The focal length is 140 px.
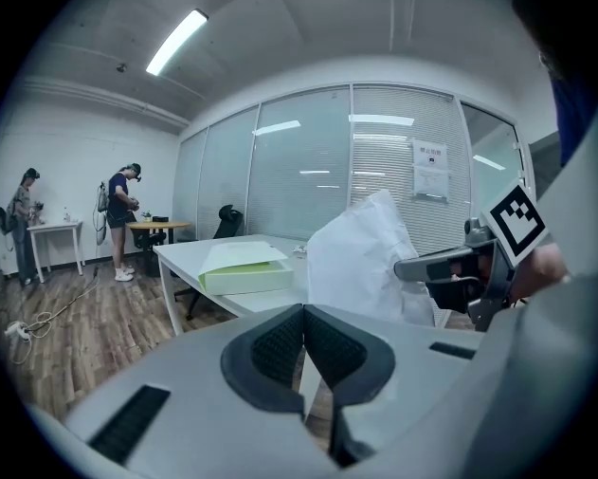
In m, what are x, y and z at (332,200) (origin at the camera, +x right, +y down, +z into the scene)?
(0.290, -0.340, 1.207)

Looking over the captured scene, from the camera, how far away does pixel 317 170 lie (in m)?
1.23

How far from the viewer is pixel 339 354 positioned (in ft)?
0.22

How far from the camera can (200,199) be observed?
1891 millimetres

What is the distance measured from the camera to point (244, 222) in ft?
5.21

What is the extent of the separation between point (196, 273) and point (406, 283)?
1.877 ft

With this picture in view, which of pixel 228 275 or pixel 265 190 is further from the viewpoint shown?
pixel 265 190

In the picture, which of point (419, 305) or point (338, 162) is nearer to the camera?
point (419, 305)

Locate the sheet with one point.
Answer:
[359, 261]

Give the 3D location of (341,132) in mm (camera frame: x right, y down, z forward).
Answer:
(391, -985, 1097)

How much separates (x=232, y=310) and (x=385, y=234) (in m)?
0.39

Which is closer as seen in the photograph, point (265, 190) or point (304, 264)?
point (304, 264)

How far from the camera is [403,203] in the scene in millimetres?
990

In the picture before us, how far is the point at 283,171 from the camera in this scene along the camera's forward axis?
1.35 m

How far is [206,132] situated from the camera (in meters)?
1.78

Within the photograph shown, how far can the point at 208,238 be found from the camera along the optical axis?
1.89 meters

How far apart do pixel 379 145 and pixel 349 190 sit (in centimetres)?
49.2

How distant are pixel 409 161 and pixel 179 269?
1.65 metres
